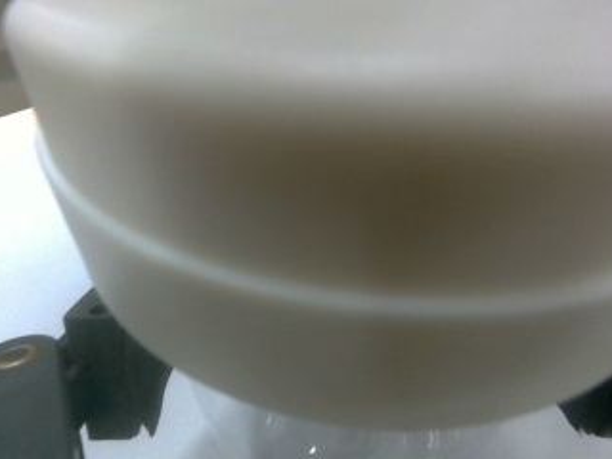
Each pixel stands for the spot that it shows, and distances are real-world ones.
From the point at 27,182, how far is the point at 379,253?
8.83 inches

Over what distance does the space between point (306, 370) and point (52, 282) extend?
0.151m

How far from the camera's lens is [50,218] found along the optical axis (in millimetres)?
190

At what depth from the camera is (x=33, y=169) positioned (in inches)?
8.67

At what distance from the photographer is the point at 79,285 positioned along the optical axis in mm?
161

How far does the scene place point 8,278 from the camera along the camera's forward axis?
16.3 centimetres

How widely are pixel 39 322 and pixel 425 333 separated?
0.495 ft

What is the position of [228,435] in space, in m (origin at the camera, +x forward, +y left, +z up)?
(0.110, 0.021, -0.055)

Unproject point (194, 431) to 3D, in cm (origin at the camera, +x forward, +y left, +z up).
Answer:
(11.1, 3.0, -5.4)

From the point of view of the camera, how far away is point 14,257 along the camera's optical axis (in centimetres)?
17.2

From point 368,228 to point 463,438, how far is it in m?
0.092

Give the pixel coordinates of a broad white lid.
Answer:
(358, 192)

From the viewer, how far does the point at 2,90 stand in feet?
3.749

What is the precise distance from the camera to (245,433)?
4.30 inches

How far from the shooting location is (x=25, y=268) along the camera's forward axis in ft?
0.547
